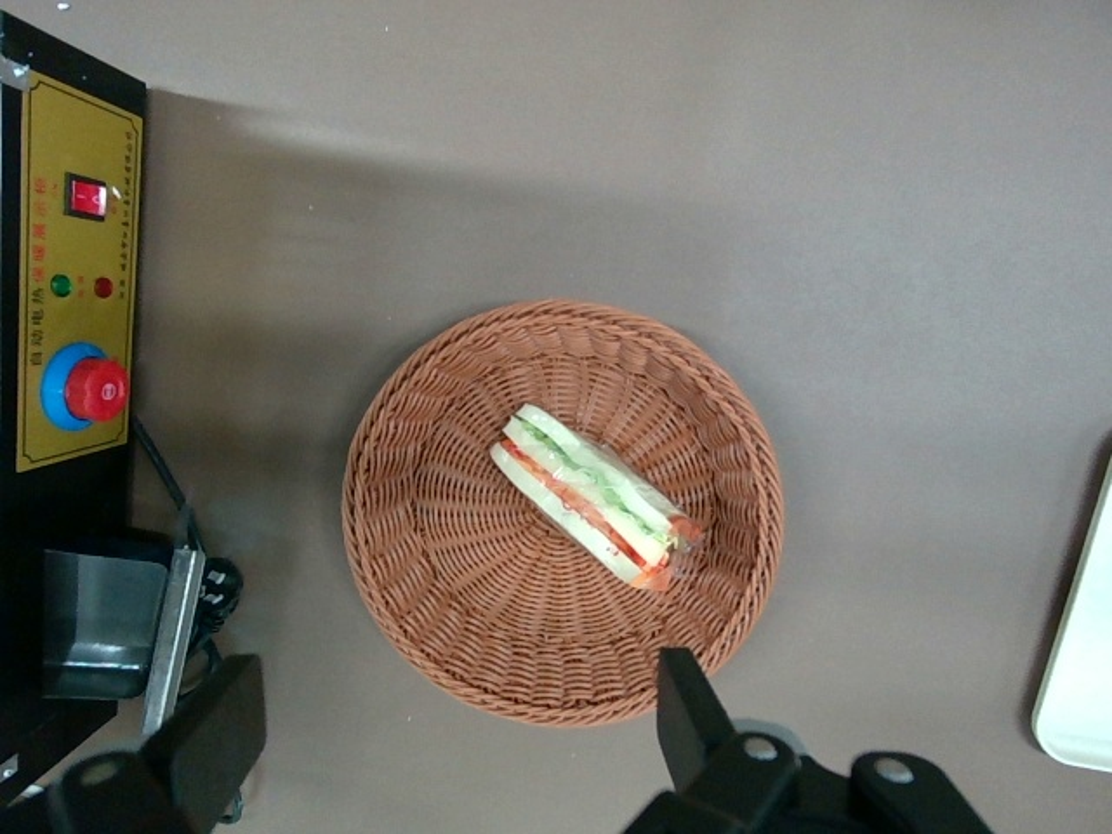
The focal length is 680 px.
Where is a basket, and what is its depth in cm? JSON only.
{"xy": [436, 523], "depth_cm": 49.2}
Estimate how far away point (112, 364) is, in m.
0.442
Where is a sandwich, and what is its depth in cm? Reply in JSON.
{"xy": [595, 496], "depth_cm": 39.3}
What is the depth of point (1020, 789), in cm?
51.5
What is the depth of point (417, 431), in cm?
47.3
